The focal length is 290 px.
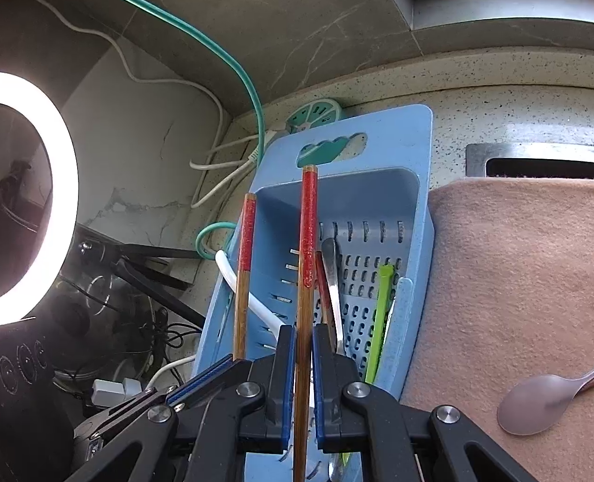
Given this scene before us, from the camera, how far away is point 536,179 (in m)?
0.153

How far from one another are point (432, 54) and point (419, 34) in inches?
1.16

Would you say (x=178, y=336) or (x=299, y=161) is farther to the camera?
(x=178, y=336)

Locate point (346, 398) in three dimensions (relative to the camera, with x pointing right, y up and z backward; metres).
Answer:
(0.014, -0.044, -0.071)

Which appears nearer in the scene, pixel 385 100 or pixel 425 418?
pixel 425 418

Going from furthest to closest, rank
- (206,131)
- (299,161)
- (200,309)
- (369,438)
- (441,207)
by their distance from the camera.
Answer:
(206,131) → (200,309) → (299,161) → (441,207) → (369,438)

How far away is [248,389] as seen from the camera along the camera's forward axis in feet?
0.248

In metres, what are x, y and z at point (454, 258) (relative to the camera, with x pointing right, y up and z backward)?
(0.110, -0.011, -0.181)

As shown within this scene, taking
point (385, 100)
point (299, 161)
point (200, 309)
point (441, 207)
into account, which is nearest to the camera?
point (441, 207)

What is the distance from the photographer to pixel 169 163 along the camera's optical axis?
0.418 meters

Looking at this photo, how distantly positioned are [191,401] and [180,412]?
0.067 metres

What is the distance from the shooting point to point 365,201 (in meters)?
0.236

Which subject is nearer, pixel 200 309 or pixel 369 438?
pixel 369 438

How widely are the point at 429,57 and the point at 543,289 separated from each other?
0.905ft

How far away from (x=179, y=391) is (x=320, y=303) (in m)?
0.166

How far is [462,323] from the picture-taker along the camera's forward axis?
0.159 metres

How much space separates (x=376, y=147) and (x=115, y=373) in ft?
1.925

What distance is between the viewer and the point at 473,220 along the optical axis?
18.1 cm

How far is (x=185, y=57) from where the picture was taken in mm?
365

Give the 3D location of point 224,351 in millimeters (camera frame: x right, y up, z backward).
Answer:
(-69, -104, -254)

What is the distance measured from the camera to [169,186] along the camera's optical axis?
42.1 cm

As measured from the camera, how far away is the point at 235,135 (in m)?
0.488

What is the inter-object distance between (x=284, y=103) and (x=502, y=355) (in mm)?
426
